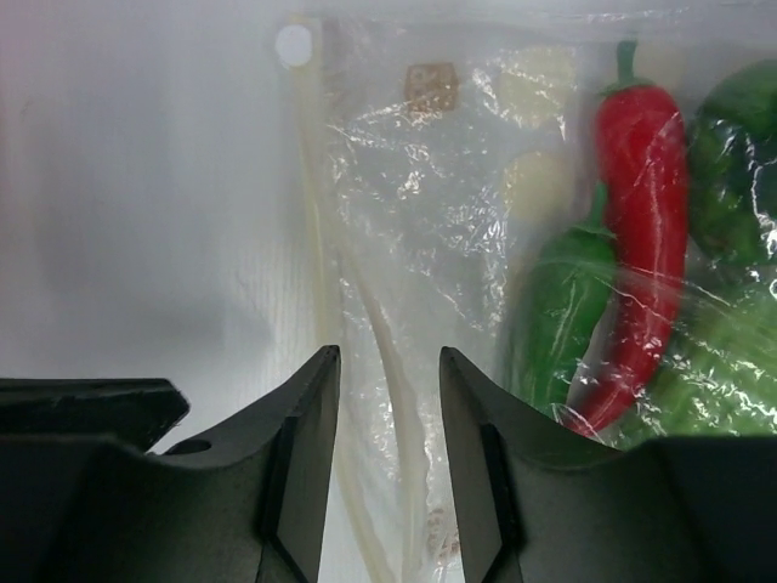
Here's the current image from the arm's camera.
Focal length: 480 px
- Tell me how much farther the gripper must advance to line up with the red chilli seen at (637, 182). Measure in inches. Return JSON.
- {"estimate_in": 2.5}
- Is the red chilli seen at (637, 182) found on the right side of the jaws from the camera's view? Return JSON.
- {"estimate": true}
